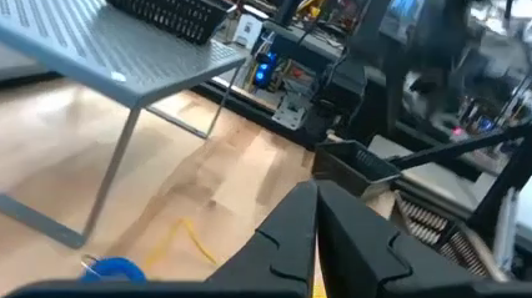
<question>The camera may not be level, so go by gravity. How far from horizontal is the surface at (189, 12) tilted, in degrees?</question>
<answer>87</answer>
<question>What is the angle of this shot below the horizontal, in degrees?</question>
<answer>21</answer>
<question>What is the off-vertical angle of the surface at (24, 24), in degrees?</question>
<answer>88</answer>
